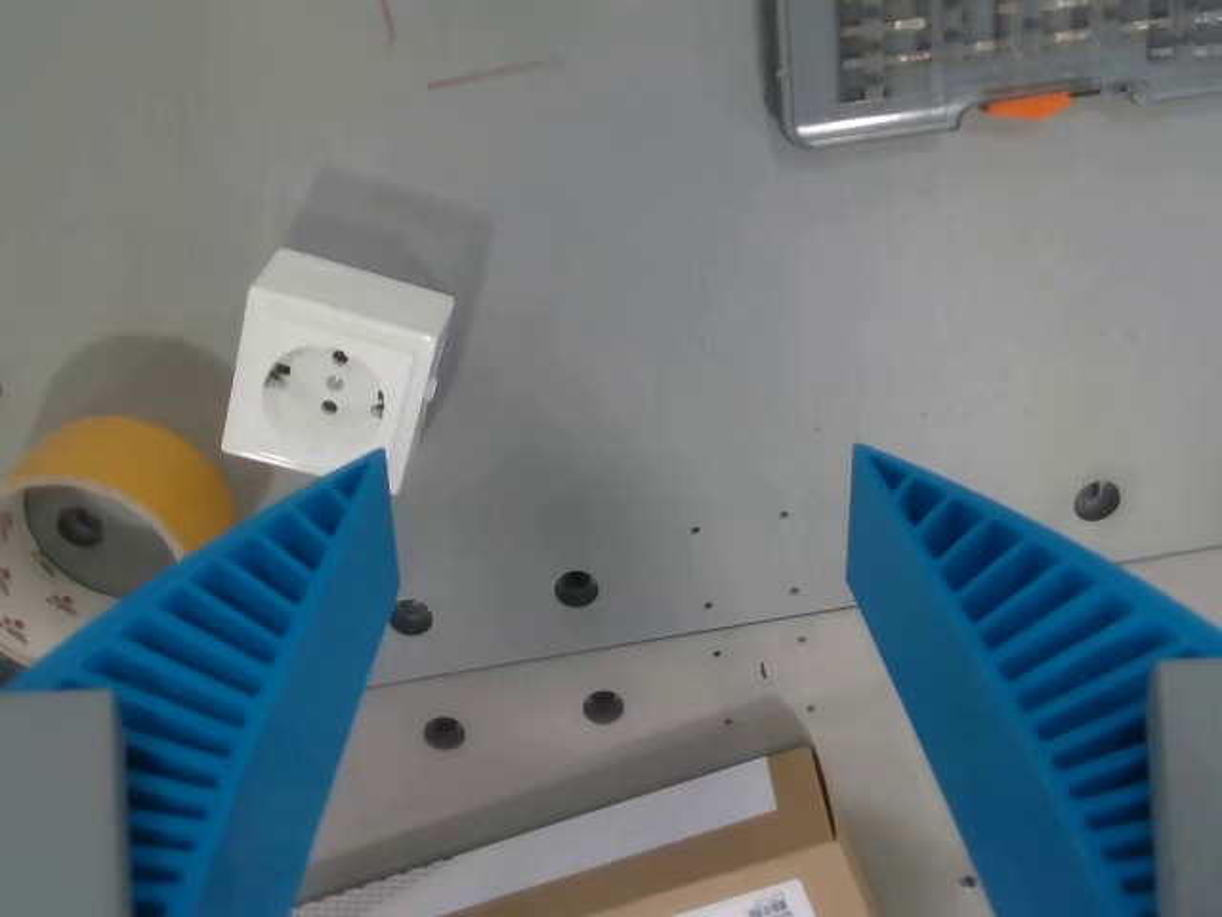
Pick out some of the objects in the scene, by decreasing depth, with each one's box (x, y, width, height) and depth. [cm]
cardboard box: [372, 749, 502, 168]; 46.8 cm
yellow tape roll: [0, 416, 237, 249]; 41.1 cm
white power socket: [221, 250, 233, 243]; 39.6 cm

